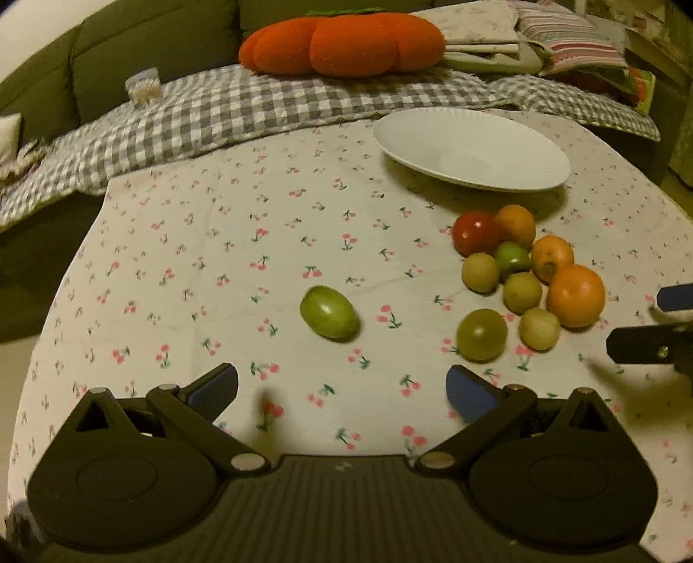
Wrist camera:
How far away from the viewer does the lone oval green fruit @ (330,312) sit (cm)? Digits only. 18.1
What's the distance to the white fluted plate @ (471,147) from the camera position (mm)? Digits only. 335
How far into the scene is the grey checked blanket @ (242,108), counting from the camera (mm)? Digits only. 386
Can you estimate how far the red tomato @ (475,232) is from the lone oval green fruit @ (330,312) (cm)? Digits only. 11.8
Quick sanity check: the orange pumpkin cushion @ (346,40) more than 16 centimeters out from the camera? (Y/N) Y.
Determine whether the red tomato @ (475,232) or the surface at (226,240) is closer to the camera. red tomato @ (475,232)
